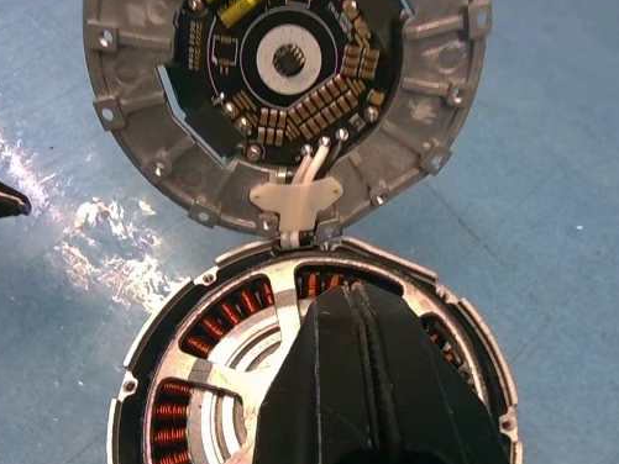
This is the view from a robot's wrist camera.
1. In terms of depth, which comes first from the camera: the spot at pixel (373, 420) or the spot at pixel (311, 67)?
spot at pixel (373, 420)
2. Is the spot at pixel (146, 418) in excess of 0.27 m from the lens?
no
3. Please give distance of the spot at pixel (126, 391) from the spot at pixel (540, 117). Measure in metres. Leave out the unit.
0.183
